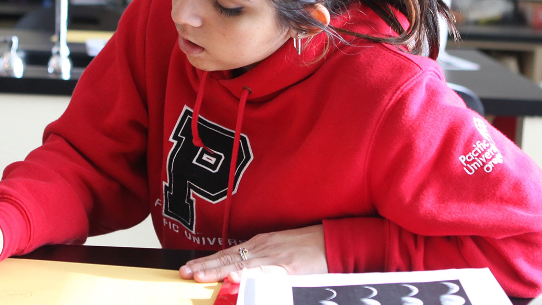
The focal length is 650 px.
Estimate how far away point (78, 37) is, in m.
2.416
